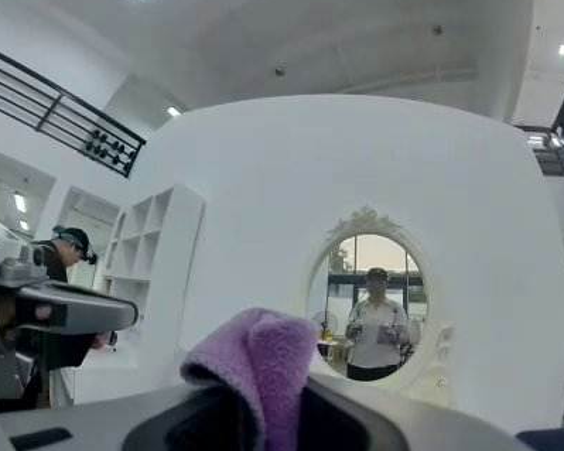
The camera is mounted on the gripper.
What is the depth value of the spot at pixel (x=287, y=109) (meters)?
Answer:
1.444
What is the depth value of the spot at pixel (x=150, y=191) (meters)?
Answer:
2.171
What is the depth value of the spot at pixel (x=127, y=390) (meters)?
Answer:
0.747
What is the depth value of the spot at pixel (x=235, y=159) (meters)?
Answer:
1.488
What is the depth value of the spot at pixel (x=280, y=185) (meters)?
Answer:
1.148
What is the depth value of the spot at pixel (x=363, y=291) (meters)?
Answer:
0.751
